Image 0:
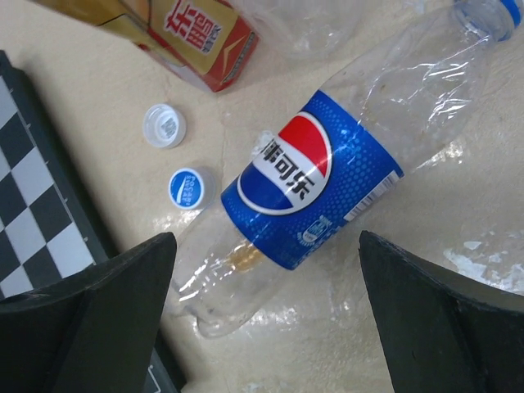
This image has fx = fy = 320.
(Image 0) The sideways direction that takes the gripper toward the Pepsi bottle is right.
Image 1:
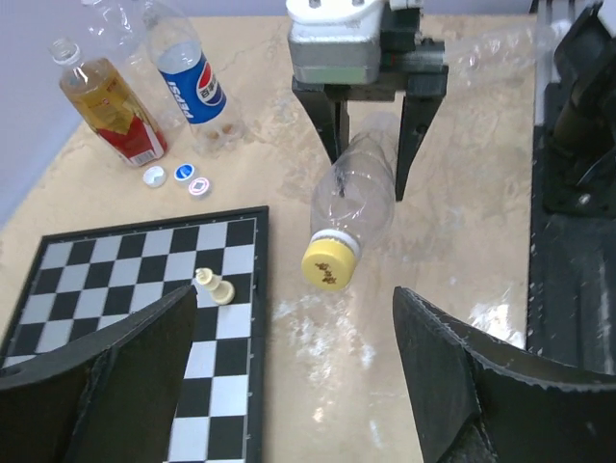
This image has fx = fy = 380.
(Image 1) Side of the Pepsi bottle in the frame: left.
